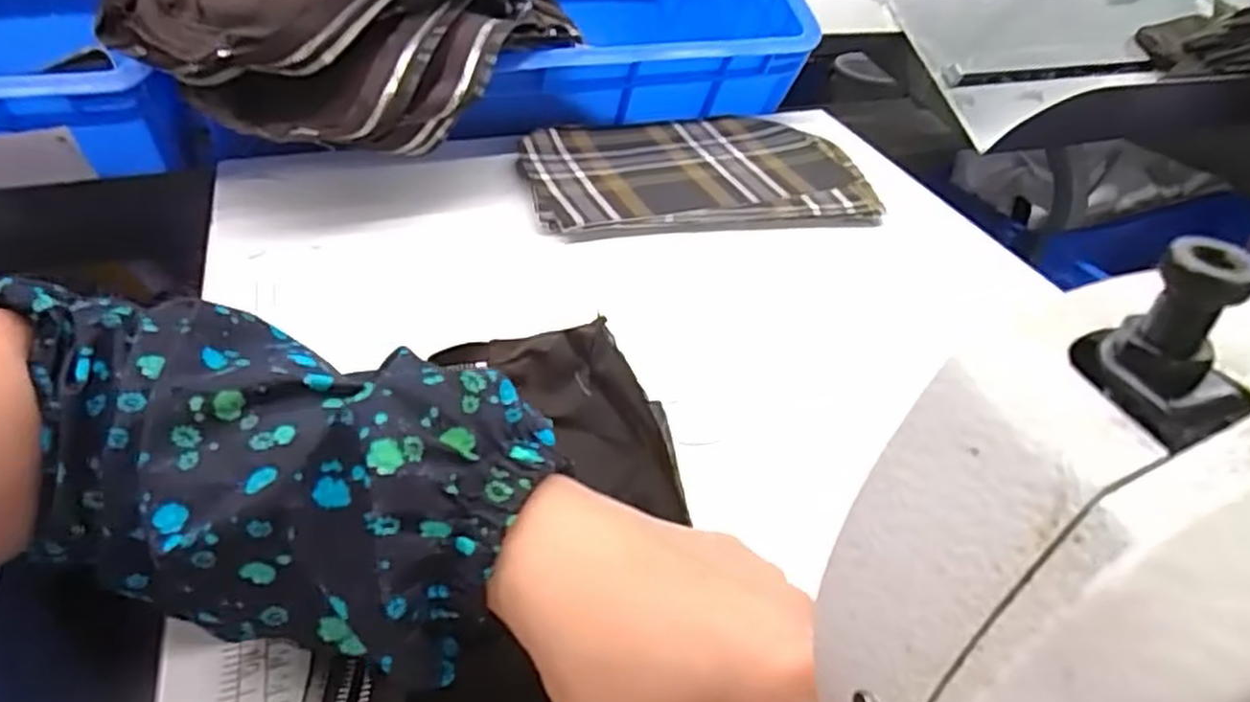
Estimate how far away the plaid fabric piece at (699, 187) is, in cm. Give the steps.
Edge pixels: (527, 185), (858, 168)
True size ≈ 27.0 cm
Size in pixels = √((858 − 527)² + (185 − 168)²) = 331 px
Focal length ≈ 760 px
Depth = focal length × true size ÷ size in pixels = 760 × 27.0 ÷ 331 = 62.0 cm
